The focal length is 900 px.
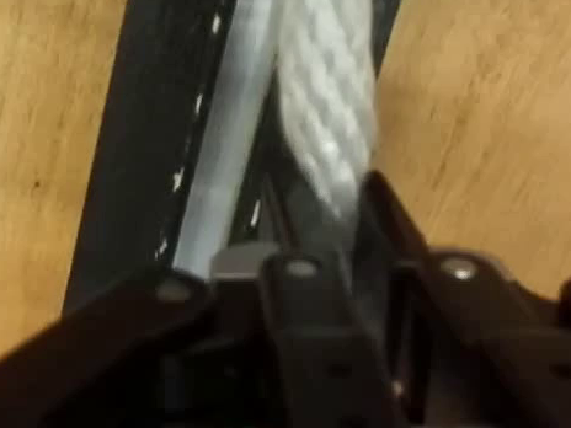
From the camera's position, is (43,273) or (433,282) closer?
(433,282)

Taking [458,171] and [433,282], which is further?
[458,171]

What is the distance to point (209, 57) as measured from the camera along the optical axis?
229 millimetres

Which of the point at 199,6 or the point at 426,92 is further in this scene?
the point at 426,92

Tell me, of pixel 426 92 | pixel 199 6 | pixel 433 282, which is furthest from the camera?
pixel 426 92

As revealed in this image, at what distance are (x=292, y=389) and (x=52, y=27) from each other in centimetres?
21.2

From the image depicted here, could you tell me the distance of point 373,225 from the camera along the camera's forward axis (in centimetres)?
15.2

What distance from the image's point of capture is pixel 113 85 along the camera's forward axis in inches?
9.02

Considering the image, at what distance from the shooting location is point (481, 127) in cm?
30.2

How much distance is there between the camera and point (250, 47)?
0.756 ft

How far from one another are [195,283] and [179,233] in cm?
12.4

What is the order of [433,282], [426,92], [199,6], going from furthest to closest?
1. [426,92]
2. [199,6]
3. [433,282]

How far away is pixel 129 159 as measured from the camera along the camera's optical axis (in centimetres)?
23.6

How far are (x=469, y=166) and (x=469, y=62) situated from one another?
3.5cm

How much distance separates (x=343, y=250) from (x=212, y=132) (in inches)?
3.25

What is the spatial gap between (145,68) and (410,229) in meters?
0.106

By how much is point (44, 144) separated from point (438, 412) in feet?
0.643

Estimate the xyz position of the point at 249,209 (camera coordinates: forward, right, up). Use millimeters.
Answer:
(245, -10, 1)

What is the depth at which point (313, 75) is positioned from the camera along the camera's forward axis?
0.516 ft

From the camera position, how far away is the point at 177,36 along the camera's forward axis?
226mm

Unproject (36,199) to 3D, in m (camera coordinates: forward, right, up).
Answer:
(0.298, -0.084, 0.005)

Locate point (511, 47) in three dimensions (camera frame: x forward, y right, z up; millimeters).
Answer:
(293, 70, 53)

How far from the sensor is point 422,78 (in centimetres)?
29.4
